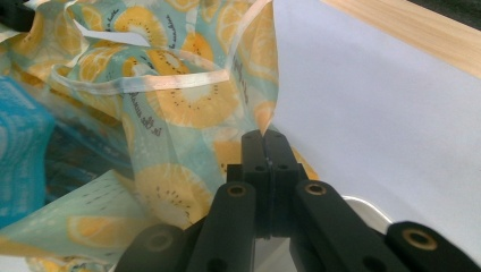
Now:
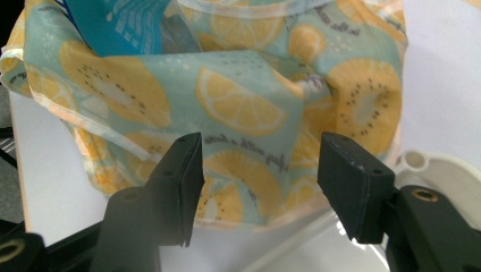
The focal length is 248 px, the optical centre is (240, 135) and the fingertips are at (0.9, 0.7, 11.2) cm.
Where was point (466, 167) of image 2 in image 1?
[370, 204]
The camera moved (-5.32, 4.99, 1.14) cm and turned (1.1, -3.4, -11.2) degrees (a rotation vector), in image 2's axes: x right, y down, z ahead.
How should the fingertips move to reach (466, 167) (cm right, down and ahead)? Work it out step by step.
In image 1: (370, 204)
Lens distortion: small
Corrected for the turn = (370, 204) rotated by (-1.1, 3.4, 11.2) degrees = (373, 238)
Parallax in x = 373 − 466 = -93 px
Pixels from centre = 373 − 240 = 133 px
Depth = (focal length × move right − pixels from centre × move ahead) ÷ parallax = (248 × (-5.32) − 133 × 1.14) ÷ (-93) = (-1319.36 − 151.62) ÷ (-93) = -1470.98 ÷ (-93) = 15.8 cm
Right of the camera ≈ 14.6 cm
Down from the camera ≈ 2.0 cm
Offset = (right, down, depth) − fingertips = (14.6, 2.0, 15.8) − (0.9, 0.7, 11.2) = (13.7, 1.3, 4.6) cm
Between the fingers? no
